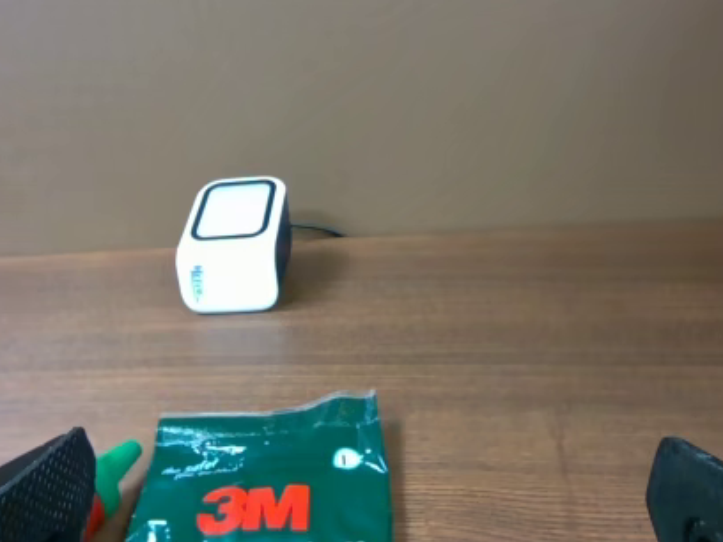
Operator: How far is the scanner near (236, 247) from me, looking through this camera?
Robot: 50.2 cm.
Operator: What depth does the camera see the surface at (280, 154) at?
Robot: 61.2 cm.
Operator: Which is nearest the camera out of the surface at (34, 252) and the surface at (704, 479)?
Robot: The surface at (704, 479).
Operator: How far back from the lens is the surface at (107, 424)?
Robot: 40.3 cm.
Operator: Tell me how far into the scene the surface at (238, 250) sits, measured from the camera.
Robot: 50.1 cm.
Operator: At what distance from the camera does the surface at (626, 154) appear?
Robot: 57.5 cm.
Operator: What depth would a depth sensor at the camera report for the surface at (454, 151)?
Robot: 59.1 cm.
